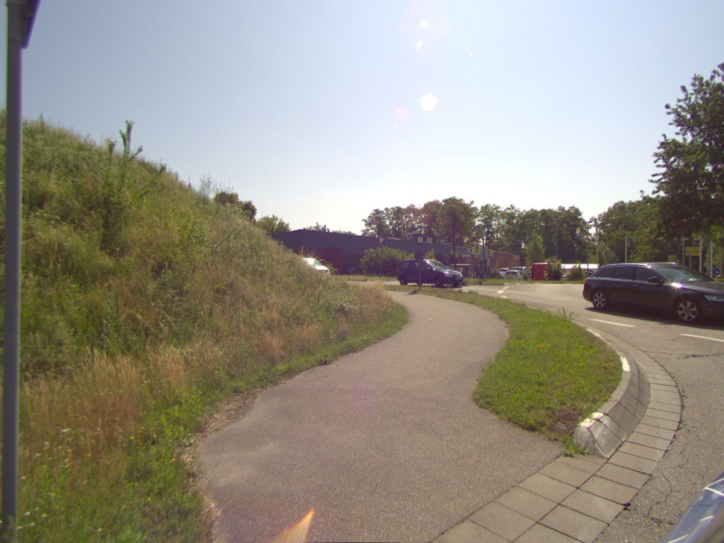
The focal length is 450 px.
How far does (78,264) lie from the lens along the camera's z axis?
748 centimetres

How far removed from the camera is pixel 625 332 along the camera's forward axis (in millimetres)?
9797

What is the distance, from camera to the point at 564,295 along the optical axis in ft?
62.0

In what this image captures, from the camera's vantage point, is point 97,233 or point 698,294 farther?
point 698,294

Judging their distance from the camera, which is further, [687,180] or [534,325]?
[687,180]

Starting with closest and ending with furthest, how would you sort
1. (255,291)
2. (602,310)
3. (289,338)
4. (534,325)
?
(289,338), (534,325), (255,291), (602,310)

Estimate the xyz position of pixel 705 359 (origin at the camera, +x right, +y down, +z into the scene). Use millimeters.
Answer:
(5412, 1331, 7140)

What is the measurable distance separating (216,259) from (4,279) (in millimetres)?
4488

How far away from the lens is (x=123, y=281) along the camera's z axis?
732cm

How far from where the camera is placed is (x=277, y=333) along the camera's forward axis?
8004 mm

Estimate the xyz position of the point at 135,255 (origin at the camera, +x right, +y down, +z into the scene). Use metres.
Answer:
(-4.57, -0.30, 9.02)

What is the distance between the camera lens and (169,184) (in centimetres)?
1442

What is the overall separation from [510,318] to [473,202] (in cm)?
2158

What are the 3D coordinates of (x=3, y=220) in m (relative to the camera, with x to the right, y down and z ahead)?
(-5.89, -0.81, 7.32)

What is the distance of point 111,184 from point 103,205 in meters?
1.62

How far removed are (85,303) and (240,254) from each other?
15.8ft

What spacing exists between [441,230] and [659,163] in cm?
1297

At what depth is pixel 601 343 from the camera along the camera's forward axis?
7.75m

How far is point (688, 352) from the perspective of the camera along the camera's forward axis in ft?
25.2

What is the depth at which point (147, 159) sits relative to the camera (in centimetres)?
1528

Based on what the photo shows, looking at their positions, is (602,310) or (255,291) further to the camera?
(602,310)

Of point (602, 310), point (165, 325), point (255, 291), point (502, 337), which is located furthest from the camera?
point (602, 310)

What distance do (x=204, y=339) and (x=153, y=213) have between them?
19.1 feet
